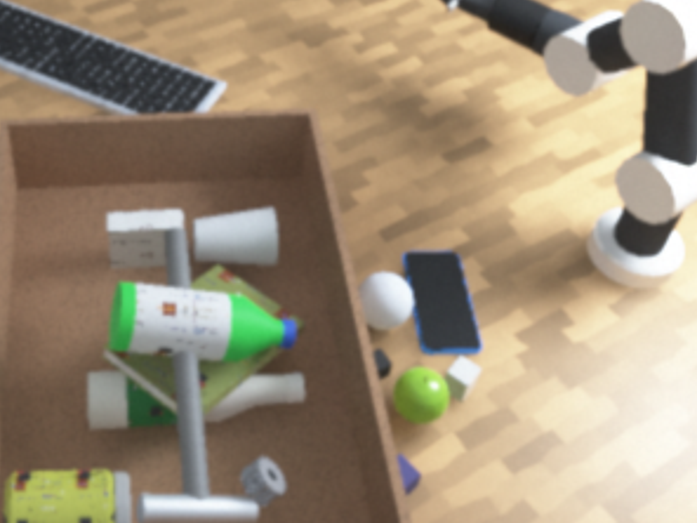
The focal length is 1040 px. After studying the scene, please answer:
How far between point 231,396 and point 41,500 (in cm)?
25.5

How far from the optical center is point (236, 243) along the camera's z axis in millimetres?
1246

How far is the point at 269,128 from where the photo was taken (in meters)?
1.321

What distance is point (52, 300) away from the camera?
1.224 meters

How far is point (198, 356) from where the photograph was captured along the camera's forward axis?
1078mm

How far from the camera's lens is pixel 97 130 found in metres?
1.271

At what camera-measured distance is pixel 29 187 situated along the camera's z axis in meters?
1.327

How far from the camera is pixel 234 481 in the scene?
3.654 feet

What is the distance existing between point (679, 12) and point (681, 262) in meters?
0.395

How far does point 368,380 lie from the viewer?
107.6cm

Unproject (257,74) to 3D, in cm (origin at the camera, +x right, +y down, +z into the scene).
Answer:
(-13.5, -27.9, 153.1)

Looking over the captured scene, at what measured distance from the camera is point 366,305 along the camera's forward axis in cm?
122.5

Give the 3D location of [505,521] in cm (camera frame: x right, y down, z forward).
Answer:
(15.7, 26.4, 113.4)

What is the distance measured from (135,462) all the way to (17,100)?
60.0 centimetres

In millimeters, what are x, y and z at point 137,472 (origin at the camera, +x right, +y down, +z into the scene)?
(-222, 221, 1104)
